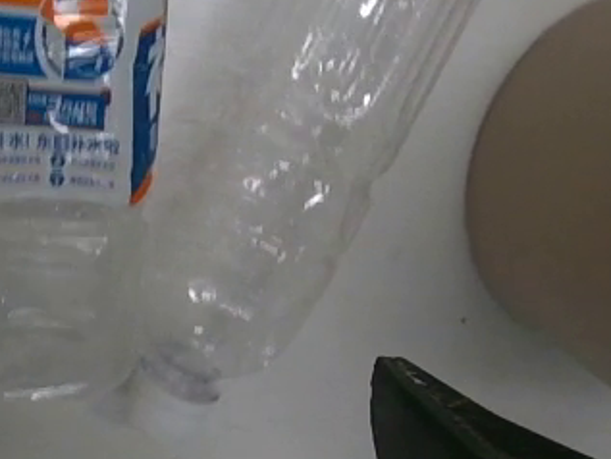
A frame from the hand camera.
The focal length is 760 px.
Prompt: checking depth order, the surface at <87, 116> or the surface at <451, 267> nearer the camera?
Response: the surface at <87, 116>

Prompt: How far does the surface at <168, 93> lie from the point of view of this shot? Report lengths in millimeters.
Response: 278 mm

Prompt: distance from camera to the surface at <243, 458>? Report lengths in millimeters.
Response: 333 mm

